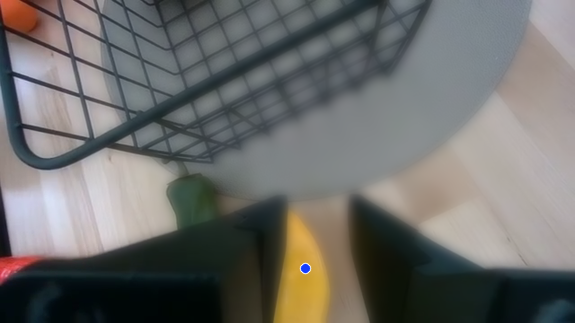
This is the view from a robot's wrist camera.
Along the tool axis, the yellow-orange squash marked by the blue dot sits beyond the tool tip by 3.9 cm.
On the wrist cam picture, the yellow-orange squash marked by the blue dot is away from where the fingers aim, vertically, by 6.0 cm down.
